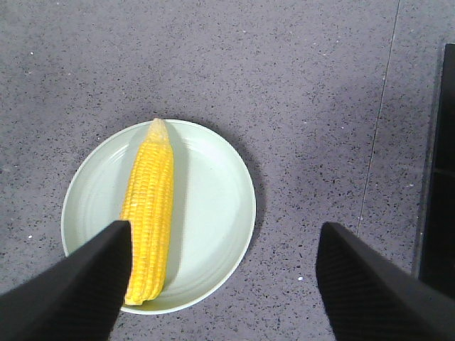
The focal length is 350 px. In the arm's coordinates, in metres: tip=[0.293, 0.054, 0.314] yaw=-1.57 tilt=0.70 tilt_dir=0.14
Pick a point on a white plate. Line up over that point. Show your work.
White plate: pixel (214, 214)
Spot straight below the gripper: (248, 265)
Offset right in the image ≈ -0.034 m
Offset up in the image ≈ 0.050 m
Image right, in the arm's axes = (cos(yaw), sin(yaw)) = (cos(-1.57), sin(-1.57)) = (0.001, -1.000)
Image up, in the arm's axes = (-sin(yaw), cos(yaw)) = (1.000, 0.001)
Move = offset right * image right + offset up * image up = -0.034 * (0.001, -1.000) + 0.050 * (1.000, 0.001) = (0.050, 0.034) m
Target = tip + move = (0.293, 0.054) + (0.050, 0.034) = (0.343, 0.088) m
Distance to move = sqrt(0.050^2 + 0.034^2) = 0.060 m
Lined up before the move (within 0.02 m)? 0.060 >= 0.02, so no
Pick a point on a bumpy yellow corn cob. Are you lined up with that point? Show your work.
Bumpy yellow corn cob: pixel (147, 204)
Spot straight below the gripper: (248, 265)
Offset right in the image ≈ -0.091 m
Offset up in the image ≈ 0.053 m
Image right, in the arm's axes = (cos(yaw), sin(yaw)) = (cos(-1.57), sin(-1.57)) = (0.001, -1.000)
Image up, in the arm's axes = (-sin(yaw), cos(yaw)) = (1.000, 0.001)
Move = offset right * image right + offset up * image up = -0.091 * (0.001, -1.000) + 0.053 * (1.000, 0.001) = (0.053, 0.091) m
Target = tip + move = (0.293, 0.054) + (0.053, 0.091) = (0.346, 0.145) m
Distance to move = sqrt(0.053^2 + 0.091^2) = 0.105 m
Lined up (within 0.02 m)? 0.105 >= 0.02, so no
